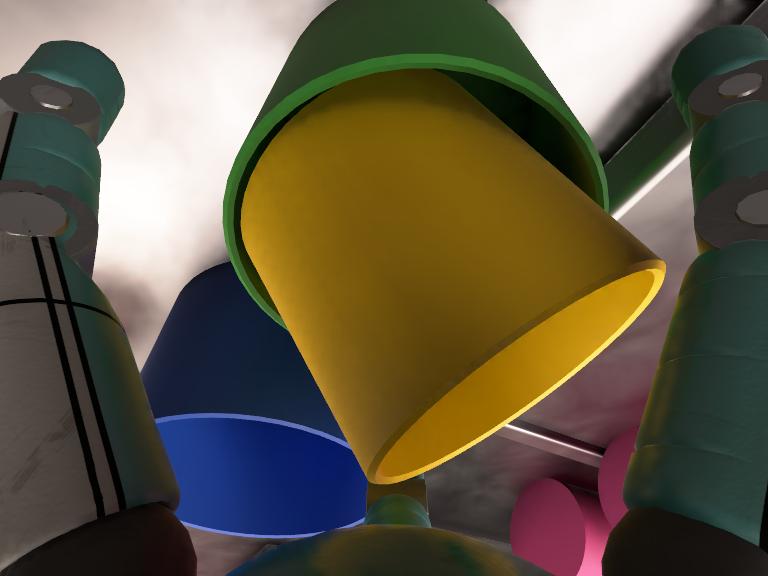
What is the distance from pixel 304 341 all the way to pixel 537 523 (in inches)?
11.67

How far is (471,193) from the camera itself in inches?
3.33

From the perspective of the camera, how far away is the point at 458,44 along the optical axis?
0.325 ft

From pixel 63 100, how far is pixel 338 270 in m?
0.061

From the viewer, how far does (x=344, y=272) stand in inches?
3.47

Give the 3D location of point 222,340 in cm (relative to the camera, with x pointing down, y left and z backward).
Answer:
(2.2, 6.9, -19.4)

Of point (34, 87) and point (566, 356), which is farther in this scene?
point (566, 356)

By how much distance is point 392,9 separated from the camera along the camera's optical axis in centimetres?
12.1

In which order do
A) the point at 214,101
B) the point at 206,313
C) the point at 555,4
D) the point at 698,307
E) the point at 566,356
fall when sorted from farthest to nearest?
1. the point at 206,313
2. the point at 214,101
3. the point at 555,4
4. the point at 566,356
5. the point at 698,307

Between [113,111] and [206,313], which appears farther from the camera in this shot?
[206,313]

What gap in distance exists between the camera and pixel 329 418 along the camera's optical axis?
18.3 cm

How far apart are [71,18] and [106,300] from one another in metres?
0.151

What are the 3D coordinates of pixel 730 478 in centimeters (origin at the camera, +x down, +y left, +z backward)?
(2.0, -3.6, -4.7)

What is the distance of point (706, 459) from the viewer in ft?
0.160

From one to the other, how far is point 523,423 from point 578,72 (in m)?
0.196

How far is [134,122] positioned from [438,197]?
0.521 ft

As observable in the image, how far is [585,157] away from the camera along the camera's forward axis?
10.7 centimetres

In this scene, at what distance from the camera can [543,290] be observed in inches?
2.87

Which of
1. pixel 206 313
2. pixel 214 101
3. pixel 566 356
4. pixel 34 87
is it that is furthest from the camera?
pixel 206 313

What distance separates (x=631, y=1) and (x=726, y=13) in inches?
1.33

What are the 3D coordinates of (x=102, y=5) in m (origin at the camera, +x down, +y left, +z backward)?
(-0.097, 0.097, -0.157)

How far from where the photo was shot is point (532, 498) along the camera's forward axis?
334mm
